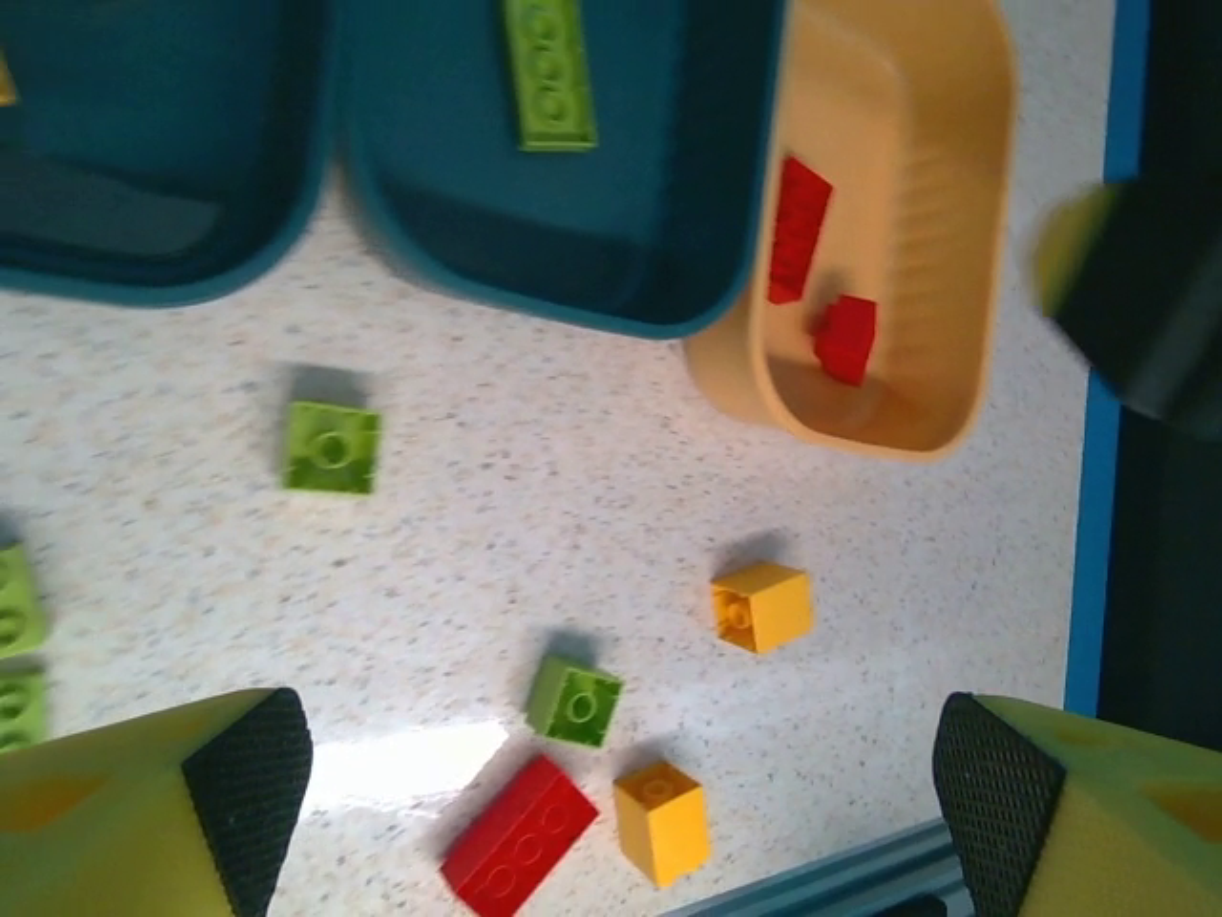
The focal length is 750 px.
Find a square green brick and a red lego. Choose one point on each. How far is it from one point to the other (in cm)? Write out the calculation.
Square green brick: at (575, 698), depth ≈ 32.9 cm
Red lego: at (541, 812), depth ≈ 31.5 cm
Difference in the image plane ≈ 4.7 cm
Depth difference = 32.9 − 31.5 = 1.4 cm
Total distance = √(difference in the image plane² + depth difference²) = √(4.7² + 1.4²) = 4.9 cm
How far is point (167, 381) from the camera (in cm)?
25.6
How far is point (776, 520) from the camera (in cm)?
40.5
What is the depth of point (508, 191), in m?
0.31
